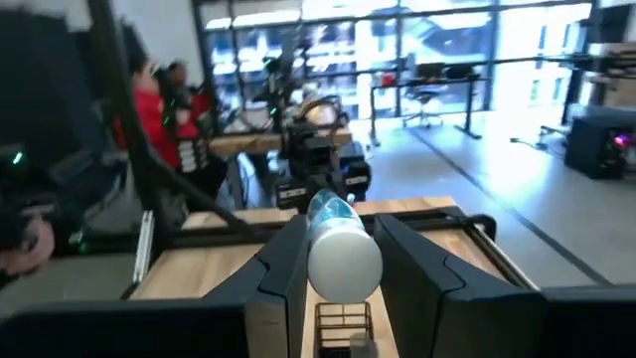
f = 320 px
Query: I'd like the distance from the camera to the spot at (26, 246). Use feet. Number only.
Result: 2.1
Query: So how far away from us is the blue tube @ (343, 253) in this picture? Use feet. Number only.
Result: 0.3
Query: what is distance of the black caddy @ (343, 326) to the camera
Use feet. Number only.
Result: 1.7
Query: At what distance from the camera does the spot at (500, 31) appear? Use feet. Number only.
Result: 13.6
